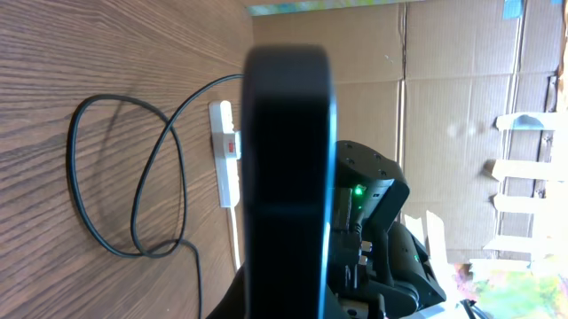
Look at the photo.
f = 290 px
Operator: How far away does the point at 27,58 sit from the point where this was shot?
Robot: 20.6 cm
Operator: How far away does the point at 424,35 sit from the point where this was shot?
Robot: 81.3 cm
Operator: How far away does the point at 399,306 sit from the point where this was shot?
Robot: 24.0 cm
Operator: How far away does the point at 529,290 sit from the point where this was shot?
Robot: 93.1 cm
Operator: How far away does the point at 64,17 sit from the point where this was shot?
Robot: 23.5 cm
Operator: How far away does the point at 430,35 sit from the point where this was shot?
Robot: 81.1 cm
